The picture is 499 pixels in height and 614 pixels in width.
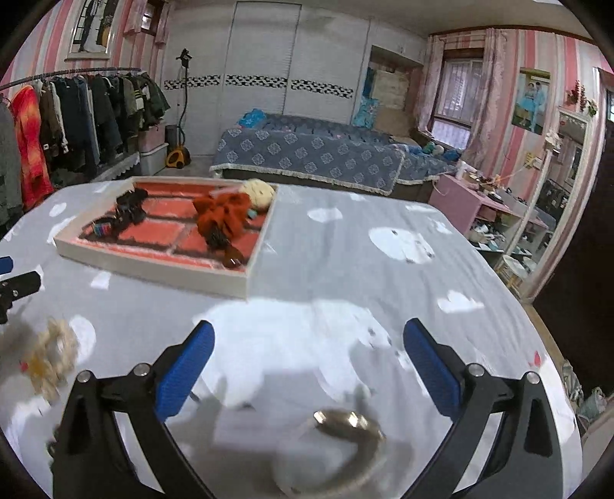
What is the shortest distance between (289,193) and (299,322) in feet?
1.03

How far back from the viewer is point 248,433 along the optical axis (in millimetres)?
127

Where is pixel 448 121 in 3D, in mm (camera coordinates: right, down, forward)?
(1996, -1843, 2529)

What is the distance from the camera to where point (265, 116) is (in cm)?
264.9

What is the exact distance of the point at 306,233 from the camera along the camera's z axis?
1.139ft

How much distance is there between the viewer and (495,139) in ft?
5.30

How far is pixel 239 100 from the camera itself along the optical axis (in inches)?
110.81

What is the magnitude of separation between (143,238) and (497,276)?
56.5 cm

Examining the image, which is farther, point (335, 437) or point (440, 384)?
point (335, 437)

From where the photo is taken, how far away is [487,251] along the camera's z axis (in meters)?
1.61

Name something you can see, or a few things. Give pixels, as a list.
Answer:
- blurred silvery metal bangle (345, 441)

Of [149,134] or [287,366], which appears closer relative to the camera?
[287,366]

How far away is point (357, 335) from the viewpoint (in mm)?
210

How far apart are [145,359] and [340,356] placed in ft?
0.57

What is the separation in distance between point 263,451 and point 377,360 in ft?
0.41

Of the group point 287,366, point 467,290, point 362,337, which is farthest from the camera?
point 467,290

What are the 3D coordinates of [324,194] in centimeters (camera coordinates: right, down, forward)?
(3.5, -11.9, 48.3)

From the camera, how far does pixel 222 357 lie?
17.6 cm
